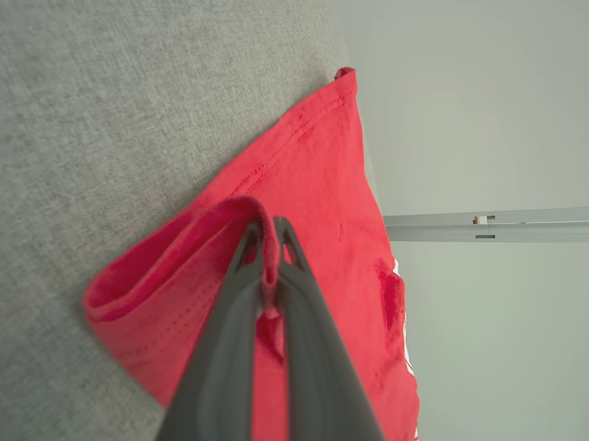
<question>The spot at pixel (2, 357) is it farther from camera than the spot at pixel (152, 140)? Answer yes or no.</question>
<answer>No.</answer>
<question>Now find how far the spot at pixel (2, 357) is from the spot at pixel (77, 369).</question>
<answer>0.020 meters.</answer>
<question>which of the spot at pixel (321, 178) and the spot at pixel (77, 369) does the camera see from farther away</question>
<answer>The spot at pixel (321, 178).</answer>
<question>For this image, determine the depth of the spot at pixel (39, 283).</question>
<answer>0.073 meters.</answer>
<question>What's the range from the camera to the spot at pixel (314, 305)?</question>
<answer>0.073 meters.</answer>
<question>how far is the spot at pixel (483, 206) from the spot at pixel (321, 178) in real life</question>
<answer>0.581 meters.</answer>
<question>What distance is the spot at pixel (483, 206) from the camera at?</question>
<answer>0.649 meters.</answer>
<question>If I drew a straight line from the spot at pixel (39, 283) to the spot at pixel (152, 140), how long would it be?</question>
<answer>0.058 meters.</answer>
